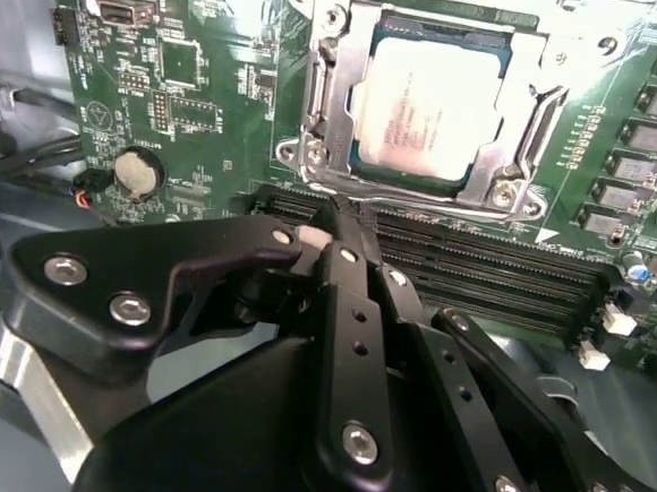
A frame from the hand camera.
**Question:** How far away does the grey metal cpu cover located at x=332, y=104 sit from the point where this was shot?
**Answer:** Estimated at 16 centimetres.

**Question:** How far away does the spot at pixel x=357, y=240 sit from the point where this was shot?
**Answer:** Estimated at 14 centimetres.

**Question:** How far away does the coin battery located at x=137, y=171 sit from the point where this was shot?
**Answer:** Estimated at 19 centimetres.

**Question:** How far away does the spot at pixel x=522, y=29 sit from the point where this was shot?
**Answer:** Estimated at 13 centimetres.

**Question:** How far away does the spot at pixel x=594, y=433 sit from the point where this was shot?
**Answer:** Estimated at 17 centimetres.

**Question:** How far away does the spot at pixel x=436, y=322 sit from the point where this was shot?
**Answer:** Estimated at 12 centimetres.

